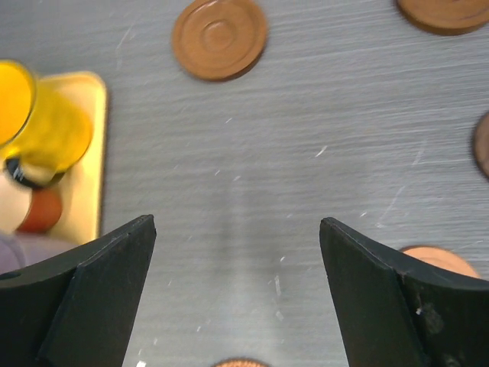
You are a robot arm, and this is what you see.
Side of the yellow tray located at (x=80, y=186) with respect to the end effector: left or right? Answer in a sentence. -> The yellow tray located at (x=80, y=186) lies to the gripper's left.
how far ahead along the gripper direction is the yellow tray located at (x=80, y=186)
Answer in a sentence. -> The forward offset of the yellow tray located at (x=80, y=186) from the gripper's fingertips along the approach axis is 12.9 cm.
